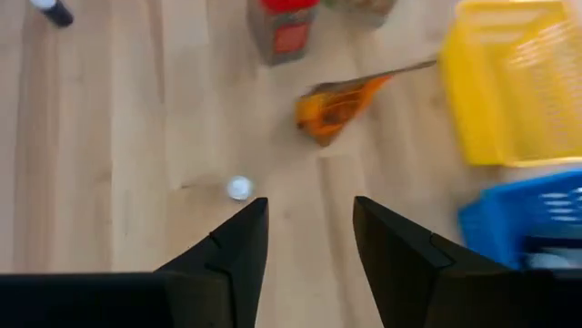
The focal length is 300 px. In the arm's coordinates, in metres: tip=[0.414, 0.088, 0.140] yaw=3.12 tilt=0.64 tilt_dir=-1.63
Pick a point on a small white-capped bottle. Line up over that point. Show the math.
Small white-capped bottle: pixel (240, 188)
Going straight down, the gripper lands at: (295, 232)
Gap right in the image ~ -0.045 m
Gap up in the image ~ 0.034 m
Image right, in the arm's axes = (cos(yaw), sin(yaw)) = (cos(3.12), sin(3.12)) = (-1.000, 0.022)
Image up, in the arm's axes = (-sin(yaw), cos(yaw)) = (-0.022, -1.000)
Move = gap right * image right + gap up * image up = -0.045 * (-1.000, 0.022) + 0.034 * (-0.022, -1.000) = (0.044, -0.035) m
Target = tip + move = (0.414, 0.088) + (0.044, -0.035) = (0.458, 0.053) m
Length of the move = sqrt(0.044**2 + (-0.035)**2) = 0.056 m
Lined up before the move (within 0.02 m)? 0.056 >= 0.02, so no
